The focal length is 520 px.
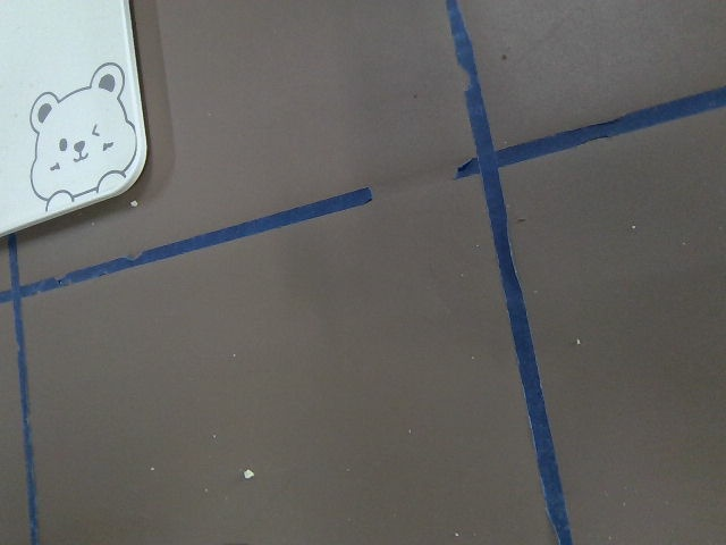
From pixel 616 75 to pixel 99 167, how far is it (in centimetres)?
36.6

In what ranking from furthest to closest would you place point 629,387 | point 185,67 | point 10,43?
1. point 10,43
2. point 185,67
3. point 629,387

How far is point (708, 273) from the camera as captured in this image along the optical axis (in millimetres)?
261

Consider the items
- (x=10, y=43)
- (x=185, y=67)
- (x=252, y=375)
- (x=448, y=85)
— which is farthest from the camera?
(x=10, y=43)

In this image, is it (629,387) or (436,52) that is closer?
(629,387)

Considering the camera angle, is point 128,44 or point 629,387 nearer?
point 629,387

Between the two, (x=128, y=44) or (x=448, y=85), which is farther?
(x=128, y=44)

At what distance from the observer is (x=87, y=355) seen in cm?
40.7

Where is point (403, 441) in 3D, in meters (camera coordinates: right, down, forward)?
(0.023, 0.101, 0.312)

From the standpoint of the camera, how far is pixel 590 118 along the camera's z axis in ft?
0.937

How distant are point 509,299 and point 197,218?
224 millimetres

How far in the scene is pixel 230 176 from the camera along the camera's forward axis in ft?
1.211

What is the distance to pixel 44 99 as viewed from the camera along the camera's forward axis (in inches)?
17.27

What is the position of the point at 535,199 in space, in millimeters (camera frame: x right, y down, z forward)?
(96, -40, 293)

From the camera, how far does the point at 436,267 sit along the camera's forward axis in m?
0.311

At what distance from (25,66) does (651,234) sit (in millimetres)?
502

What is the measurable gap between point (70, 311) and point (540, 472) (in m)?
0.362

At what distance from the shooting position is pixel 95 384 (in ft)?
1.318

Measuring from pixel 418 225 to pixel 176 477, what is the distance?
24.4 centimetres

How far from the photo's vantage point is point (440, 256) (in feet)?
1.020

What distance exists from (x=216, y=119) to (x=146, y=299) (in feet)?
0.463

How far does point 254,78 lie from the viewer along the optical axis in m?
0.367

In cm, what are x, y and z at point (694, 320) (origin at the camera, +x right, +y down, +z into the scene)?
(16.5, 2.5, 26.2)
